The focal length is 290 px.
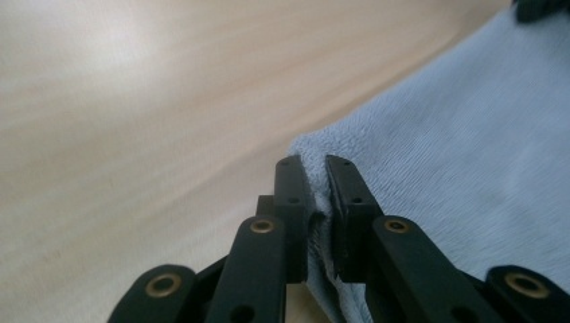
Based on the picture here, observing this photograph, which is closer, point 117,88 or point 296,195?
point 296,195

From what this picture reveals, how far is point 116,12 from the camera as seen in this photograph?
178 millimetres

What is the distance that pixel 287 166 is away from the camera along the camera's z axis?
0.355 feet

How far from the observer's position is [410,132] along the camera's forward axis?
17.2 cm

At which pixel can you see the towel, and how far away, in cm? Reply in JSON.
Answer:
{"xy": [456, 135], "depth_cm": 18.2}

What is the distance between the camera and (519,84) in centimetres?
22.2

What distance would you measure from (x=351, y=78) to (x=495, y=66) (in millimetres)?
119

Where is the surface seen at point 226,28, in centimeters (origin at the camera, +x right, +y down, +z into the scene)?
(-4.0, -9.0, 19.8)

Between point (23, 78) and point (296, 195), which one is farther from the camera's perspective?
point (23, 78)

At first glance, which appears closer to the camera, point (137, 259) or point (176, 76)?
point (137, 259)

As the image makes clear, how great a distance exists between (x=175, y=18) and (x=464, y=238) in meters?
0.211

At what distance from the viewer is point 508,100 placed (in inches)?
8.32

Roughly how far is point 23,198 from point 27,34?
0.098m

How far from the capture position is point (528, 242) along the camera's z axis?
149 millimetres

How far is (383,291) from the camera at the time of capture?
7.0 centimetres

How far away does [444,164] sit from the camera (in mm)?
167

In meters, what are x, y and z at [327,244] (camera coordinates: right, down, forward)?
(0.013, 0.026, 0.092)

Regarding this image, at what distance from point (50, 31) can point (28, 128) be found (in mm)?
67
